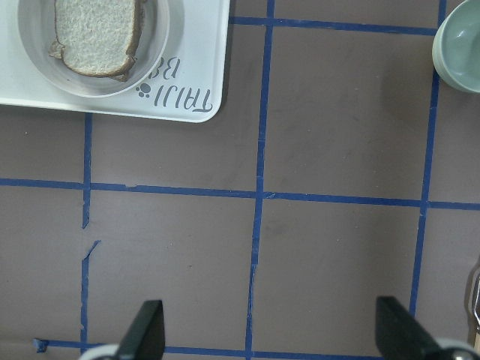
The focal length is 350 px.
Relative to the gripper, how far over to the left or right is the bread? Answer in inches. 7.8 to the left
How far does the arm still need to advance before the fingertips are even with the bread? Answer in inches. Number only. 12.0
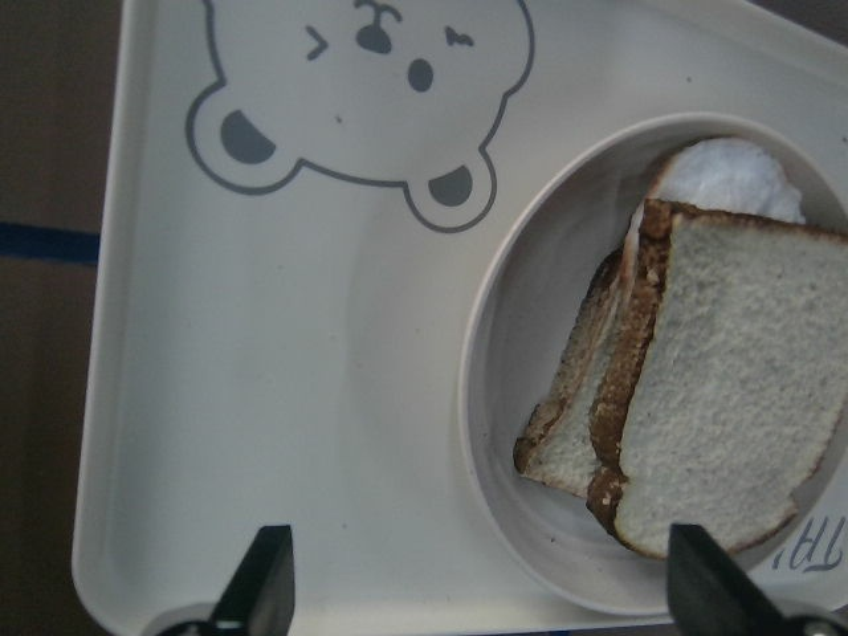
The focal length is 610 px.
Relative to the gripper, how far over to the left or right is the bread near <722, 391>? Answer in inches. 3.7 to the right
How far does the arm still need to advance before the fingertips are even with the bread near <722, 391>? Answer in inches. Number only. 2.6
